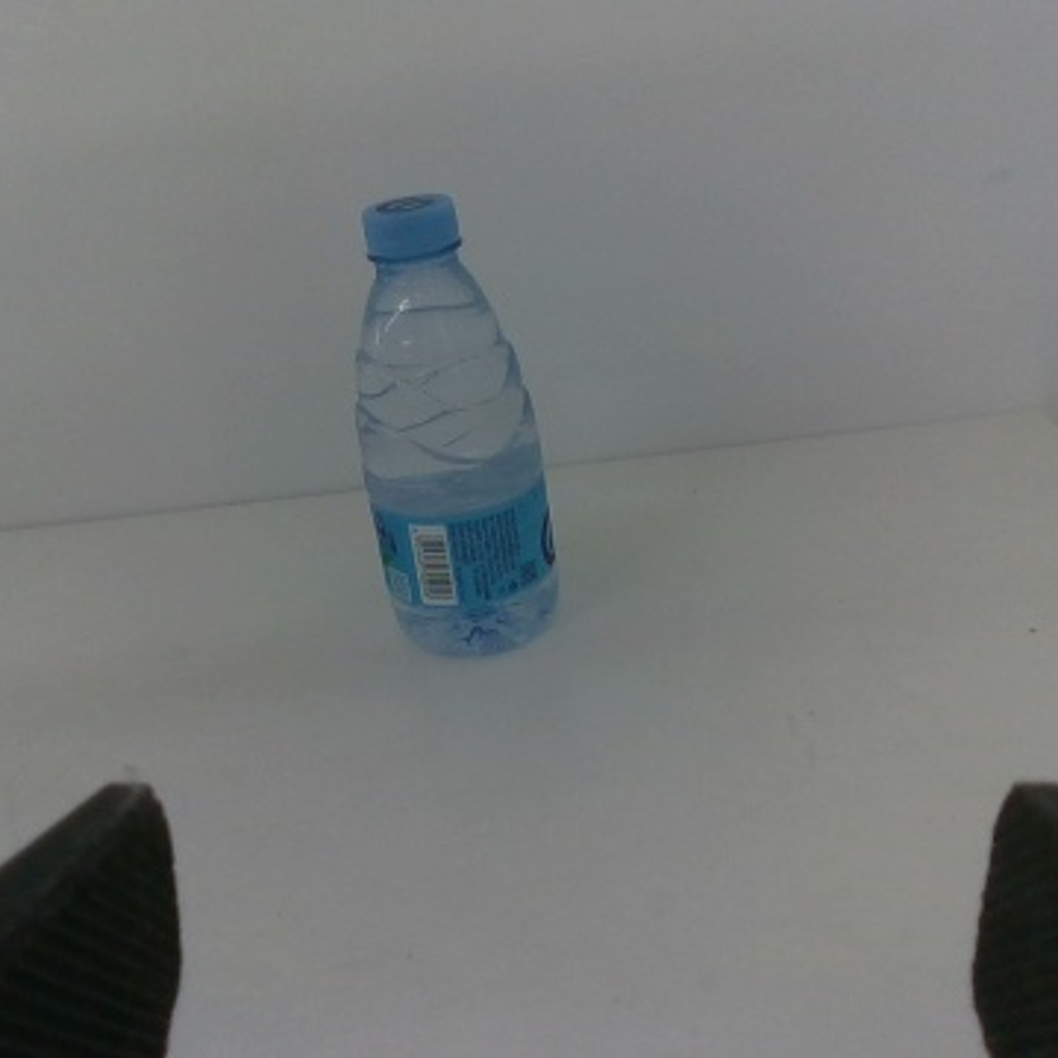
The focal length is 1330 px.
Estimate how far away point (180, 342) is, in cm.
62.9
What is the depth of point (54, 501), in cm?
67.2
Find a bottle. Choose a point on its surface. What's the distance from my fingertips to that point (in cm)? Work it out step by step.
Where the fingertips would meet: at (581, 882), depth ≈ 11.9 cm
Bottle: at (445, 409), depth ≈ 45.1 cm
Forward = object depth − fingertip depth = 45.1 − 11.9 = 33.2 cm
Right of the fingertips ≈ -2.8 cm
Down from the fingertips ≈ -7.2 cm
Total distance = √(forward² + right² + down²) = √(33.2² + (-2.8)² + (-7.2)²) = 34.1 cm
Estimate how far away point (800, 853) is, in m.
0.374
